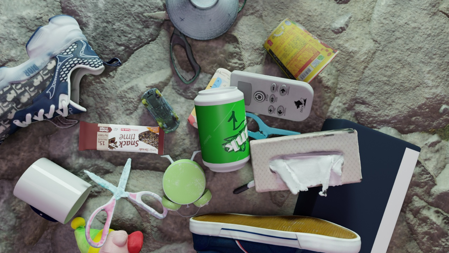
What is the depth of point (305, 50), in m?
0.54
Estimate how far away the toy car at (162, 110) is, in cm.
60.5
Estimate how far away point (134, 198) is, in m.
0.57
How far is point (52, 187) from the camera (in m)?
0.54
